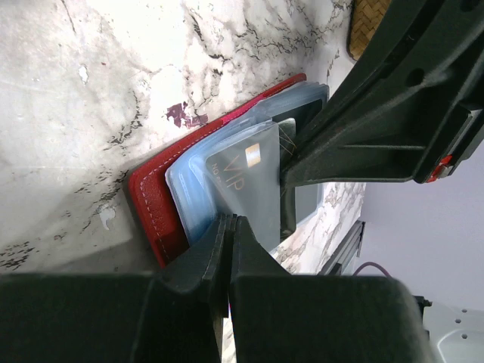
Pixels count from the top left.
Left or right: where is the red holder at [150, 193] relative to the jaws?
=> left
